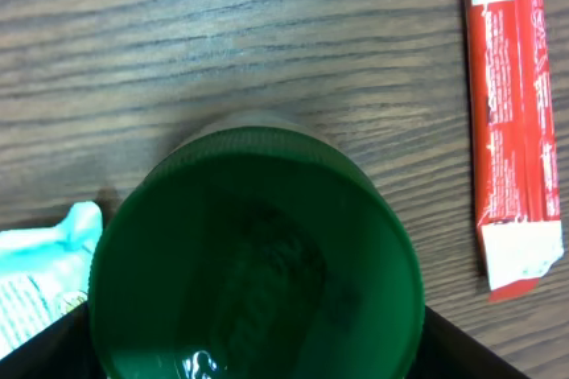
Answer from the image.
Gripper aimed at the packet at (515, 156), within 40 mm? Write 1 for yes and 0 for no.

0

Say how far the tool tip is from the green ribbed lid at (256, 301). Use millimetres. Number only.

16

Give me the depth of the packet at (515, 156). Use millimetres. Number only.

160

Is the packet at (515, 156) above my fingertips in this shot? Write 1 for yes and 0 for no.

1

